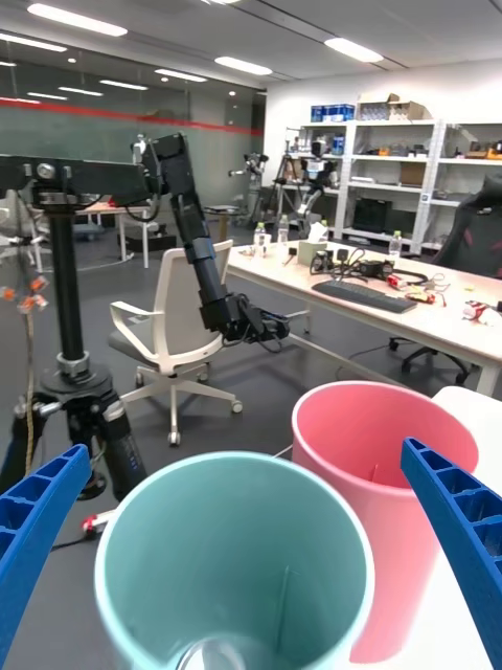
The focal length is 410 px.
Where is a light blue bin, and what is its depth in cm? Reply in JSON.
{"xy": [264, 561], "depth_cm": 33.0}
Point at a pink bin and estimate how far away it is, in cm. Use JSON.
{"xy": [358, 441], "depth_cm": 46.0}
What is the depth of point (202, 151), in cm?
766.0
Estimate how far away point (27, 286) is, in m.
0.503
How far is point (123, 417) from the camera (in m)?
0.616
